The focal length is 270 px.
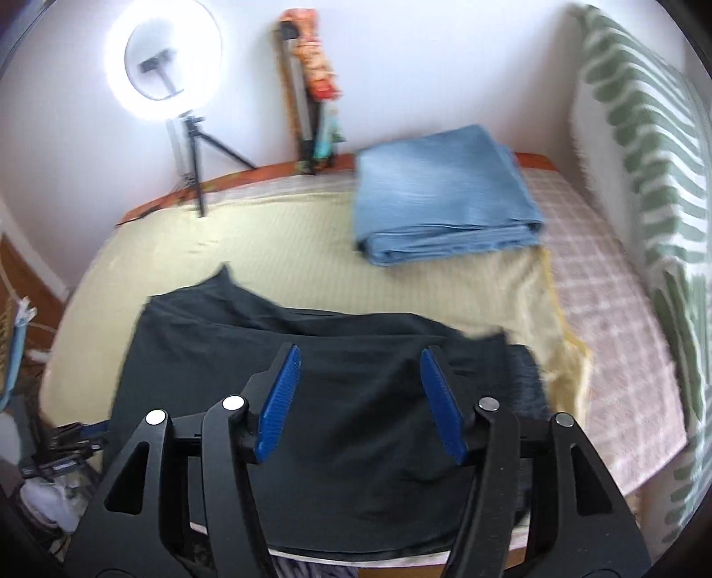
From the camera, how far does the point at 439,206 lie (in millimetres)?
326

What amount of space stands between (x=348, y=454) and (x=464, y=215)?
0.29 meters

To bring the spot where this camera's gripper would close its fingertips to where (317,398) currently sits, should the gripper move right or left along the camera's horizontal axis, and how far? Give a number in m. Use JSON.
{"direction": "left", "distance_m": 0.036}

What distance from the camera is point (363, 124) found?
49.9cm

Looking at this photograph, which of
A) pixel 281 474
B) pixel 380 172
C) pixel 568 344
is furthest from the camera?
pixel 380 172

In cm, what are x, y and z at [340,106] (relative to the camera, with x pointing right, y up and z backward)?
(-3.2, 34.8, -46.5)

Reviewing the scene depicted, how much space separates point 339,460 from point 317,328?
131mm

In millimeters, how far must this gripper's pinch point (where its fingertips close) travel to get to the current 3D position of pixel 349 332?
132

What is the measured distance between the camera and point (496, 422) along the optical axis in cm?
6.2

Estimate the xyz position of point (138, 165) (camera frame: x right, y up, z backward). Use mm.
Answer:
(-585, 306, -508)

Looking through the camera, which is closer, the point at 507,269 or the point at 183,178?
the point at 507,269

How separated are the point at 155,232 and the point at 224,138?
259mm

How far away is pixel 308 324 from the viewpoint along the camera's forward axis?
0.885 ft

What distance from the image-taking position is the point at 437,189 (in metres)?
0.35

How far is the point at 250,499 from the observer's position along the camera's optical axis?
0.04m

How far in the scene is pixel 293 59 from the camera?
1.115 feet

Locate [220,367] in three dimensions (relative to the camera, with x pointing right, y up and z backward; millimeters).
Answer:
(-148, -96, -260)

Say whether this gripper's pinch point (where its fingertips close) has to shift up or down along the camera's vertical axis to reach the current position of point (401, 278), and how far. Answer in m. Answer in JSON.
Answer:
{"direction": "up", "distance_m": 0.037}

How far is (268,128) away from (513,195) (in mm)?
484

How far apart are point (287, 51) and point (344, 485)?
1.935ft

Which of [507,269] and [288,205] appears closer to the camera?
[507,269]

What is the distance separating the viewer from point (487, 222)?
0.30 meters

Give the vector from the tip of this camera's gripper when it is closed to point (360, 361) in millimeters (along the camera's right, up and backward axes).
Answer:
(3, -38, -111)

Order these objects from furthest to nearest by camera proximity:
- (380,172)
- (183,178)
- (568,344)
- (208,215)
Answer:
(183,178), (208,215), (380,172), (568,344)

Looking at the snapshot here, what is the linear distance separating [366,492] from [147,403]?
0.27 meters

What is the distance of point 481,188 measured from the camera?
13.12 inches

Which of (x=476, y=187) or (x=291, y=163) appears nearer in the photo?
(x=476, y=187)
